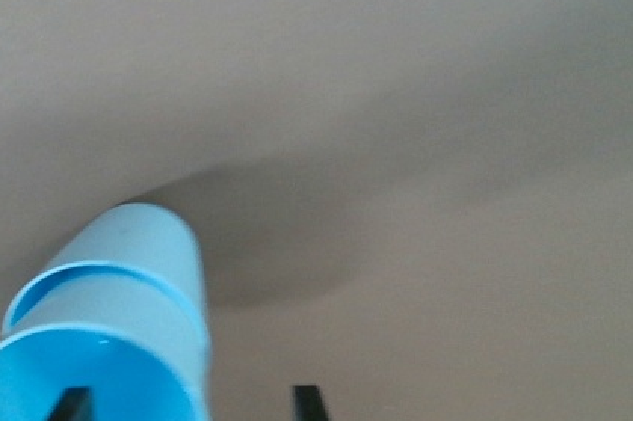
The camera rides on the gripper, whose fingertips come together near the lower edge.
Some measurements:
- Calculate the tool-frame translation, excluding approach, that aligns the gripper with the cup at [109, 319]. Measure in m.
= 0.025 to the left, then 0.023 up
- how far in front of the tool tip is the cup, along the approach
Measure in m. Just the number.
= 0.010
